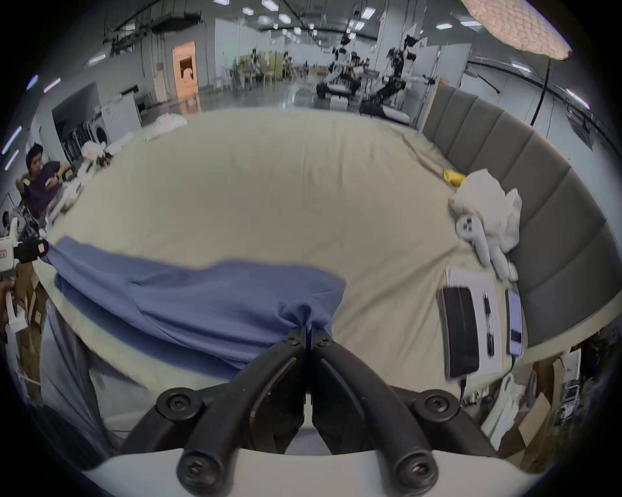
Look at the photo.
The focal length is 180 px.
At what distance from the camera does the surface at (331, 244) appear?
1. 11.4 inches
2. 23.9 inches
1.
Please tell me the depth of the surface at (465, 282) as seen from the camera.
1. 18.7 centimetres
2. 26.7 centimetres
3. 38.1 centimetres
2.
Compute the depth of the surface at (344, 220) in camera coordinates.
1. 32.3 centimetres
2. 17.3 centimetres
1.
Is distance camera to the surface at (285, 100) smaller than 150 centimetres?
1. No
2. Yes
1.
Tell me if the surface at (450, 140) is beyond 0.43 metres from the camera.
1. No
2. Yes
2.
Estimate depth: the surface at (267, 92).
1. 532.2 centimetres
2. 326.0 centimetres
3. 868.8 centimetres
2.
